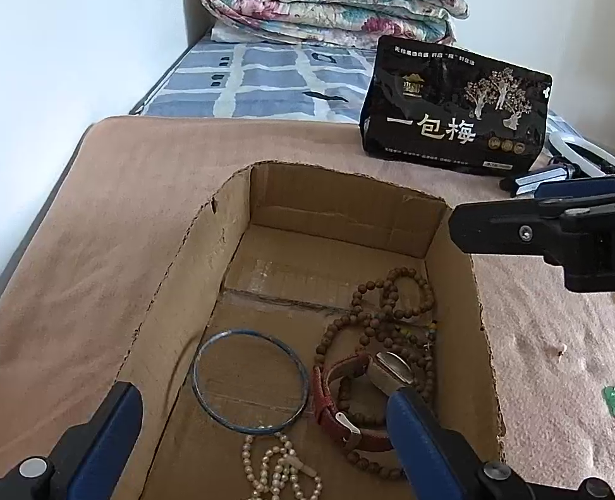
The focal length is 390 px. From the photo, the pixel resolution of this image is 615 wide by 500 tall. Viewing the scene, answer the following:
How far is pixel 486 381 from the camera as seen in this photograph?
178 millimetres

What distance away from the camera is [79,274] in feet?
0.891

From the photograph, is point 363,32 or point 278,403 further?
point 363,32

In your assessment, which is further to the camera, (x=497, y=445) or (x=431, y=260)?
(x=431, y=260)

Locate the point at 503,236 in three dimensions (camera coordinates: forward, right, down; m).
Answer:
(0.123, 0.068, -0.006)

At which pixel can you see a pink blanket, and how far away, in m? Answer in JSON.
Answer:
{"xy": [83, 243], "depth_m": 0.297}

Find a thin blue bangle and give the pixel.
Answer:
(248,390)

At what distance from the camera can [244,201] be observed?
30.6cm

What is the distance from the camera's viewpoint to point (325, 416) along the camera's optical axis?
0.186 metres

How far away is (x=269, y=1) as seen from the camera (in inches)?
34.50

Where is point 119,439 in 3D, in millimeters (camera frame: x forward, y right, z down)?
(81, -46, 47)

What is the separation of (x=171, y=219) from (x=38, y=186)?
15.8cm

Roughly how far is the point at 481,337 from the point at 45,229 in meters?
0.361

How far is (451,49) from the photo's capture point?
1.232 feet

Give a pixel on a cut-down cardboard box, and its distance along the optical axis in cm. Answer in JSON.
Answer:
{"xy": [462, 294], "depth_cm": 23.7}

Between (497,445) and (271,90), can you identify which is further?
(271,90)

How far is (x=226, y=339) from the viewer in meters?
0.241

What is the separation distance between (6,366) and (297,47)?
970 millimetres

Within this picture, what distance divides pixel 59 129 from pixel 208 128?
0.184m

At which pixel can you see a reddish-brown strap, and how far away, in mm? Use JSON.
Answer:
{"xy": [325, 414], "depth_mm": 186}

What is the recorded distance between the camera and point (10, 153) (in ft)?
0.900
